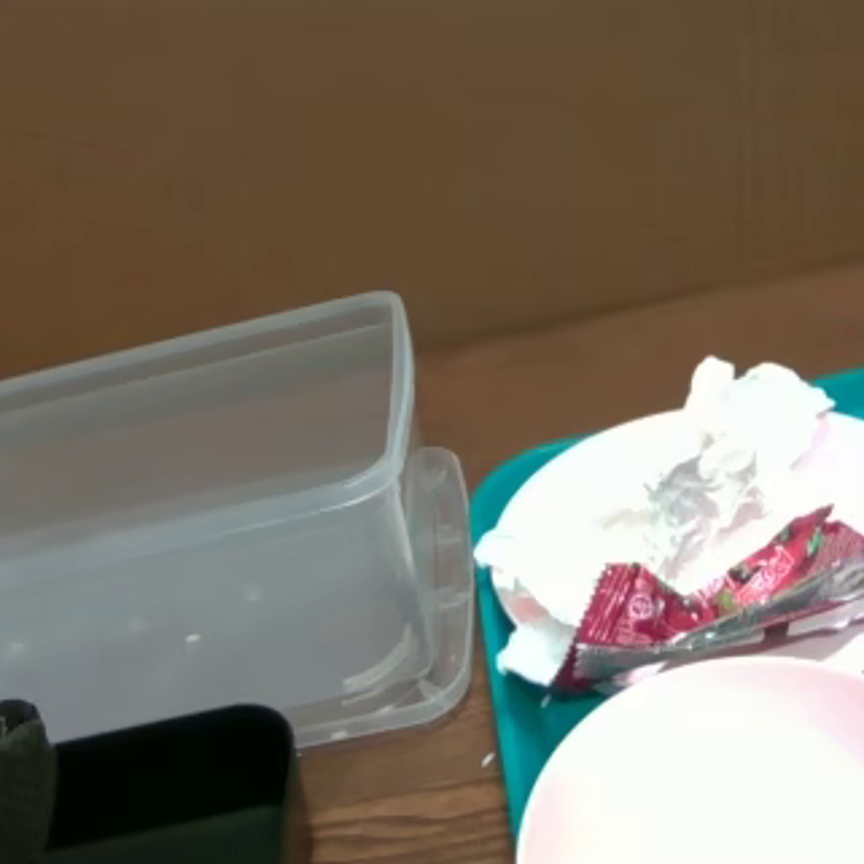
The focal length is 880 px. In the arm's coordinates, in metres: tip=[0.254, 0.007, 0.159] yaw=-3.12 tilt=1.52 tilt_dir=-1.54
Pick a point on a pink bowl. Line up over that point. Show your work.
Pink bowl: pixel (706, 792)
Spot straight below the gripper: below the picture
Offset right in the picture ≈ 0.039 m
Offset up in the picture ≈ 0.104 m
Picture right, in the arm's axes = (cos(yaw), sin(yaw)) = (cos(-3.12), sin(-3.12)) = (-1.000, -0.022)
Picture up, in the arm's axes = (-sin(yaw), cos(yaw)) = (0.022, -1.000)
Move = offset right × picture right + offset up × picture up = 0.039 × (-1.000, -0.022) + 0.104 × (0.022, -1.000) = (-0.037, -0.105) m
Goal = tip + move = (0.254, 0.007) + (-0.037, -0.105) = (0.217, -0.098) m
Distance to move = √((-0.037)² + (-0.105)²) = 0.111 m
Already lined up (within 0.02 m)? 0.111 ≥ 0.02, so no
